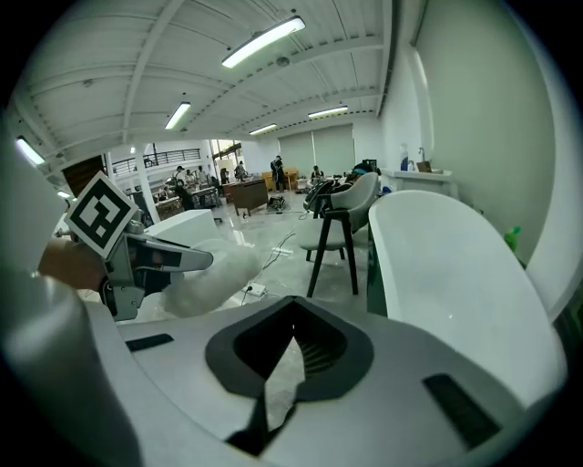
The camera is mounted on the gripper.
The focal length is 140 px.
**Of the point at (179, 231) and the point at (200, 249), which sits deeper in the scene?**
point at (179, 231)

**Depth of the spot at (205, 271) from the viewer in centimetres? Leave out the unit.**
16.9

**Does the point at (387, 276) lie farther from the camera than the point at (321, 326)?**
yes

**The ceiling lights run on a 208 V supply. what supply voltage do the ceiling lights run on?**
208 V

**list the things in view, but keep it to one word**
Chair

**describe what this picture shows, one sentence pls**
A fisheye view of a big bright room with a grey chair, a smooth white tub-like shape on the right, a gripper with a black-and-white square tag on the left, and people at desks in the background.

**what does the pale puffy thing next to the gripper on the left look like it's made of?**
It looks like soft, fluffy fibre.

